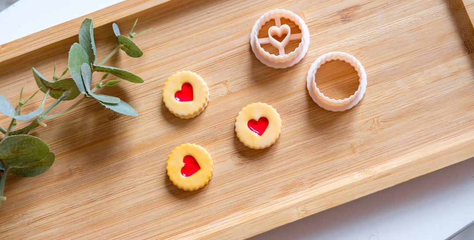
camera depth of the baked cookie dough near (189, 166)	35.4 cm.
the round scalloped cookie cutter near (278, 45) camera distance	35.4 cm.
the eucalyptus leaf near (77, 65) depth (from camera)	32.1 cm.
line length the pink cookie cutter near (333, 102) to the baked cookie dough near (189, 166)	11.5 cm.
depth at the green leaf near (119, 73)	33.6 cm.
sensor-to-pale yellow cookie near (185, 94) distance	35.9 cm.
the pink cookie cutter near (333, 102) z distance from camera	34.5 cm.
